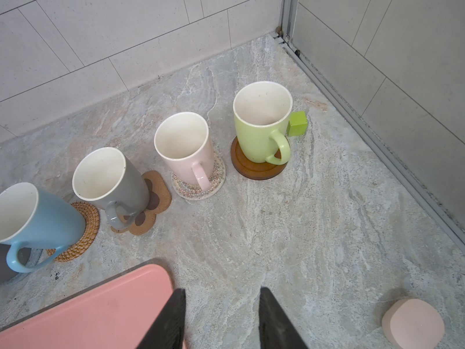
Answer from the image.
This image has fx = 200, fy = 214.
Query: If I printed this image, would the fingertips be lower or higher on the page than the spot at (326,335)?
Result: higher
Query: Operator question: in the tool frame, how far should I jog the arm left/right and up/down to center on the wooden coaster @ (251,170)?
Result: right: 5.6 centimeters; down: 4.8 centimeters
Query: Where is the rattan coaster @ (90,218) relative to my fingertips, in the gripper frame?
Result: left: 24.7 centimeters; down: 13.1 centimeters; forward: 24.3 centimeters
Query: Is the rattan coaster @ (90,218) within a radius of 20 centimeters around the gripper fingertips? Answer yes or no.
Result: no
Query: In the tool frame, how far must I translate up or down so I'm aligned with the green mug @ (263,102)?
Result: up: 5.8 centimeters
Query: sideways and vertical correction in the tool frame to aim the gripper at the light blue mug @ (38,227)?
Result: left: 25.7 centimeters; down: 8.5 centimeters
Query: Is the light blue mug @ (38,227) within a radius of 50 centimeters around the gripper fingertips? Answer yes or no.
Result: yes
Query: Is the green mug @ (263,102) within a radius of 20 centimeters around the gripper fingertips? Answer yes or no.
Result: no
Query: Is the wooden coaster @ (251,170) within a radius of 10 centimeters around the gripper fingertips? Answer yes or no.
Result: no
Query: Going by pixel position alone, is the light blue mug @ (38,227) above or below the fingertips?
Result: above
